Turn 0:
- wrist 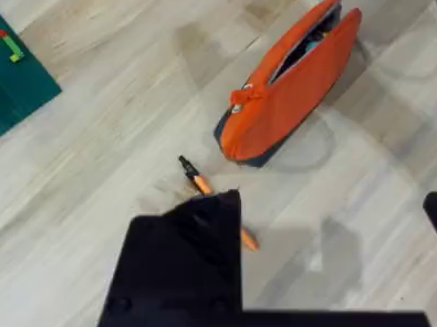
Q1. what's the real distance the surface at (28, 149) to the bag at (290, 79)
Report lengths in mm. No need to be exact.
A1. about 330 mm

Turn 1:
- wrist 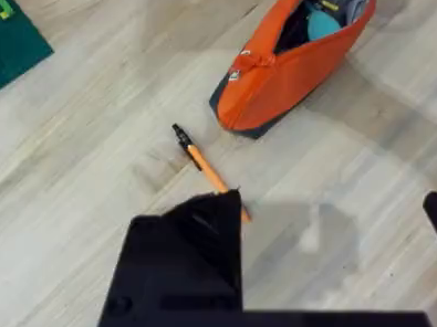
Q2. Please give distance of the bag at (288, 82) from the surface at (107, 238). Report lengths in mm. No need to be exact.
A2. about 271 mm

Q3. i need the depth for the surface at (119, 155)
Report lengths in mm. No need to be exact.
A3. about 490 mm

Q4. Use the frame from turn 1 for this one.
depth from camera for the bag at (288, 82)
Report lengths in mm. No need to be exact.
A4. about 435 mm

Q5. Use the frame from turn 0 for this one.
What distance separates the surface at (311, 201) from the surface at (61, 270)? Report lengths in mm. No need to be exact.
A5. about 306 mm

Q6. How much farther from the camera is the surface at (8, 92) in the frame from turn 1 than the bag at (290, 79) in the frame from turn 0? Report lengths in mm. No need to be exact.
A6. 76 mm

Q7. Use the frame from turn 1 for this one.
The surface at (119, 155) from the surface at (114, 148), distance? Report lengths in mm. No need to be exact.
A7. about 10 mm

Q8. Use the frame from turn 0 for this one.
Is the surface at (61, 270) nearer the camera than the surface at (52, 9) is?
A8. yes

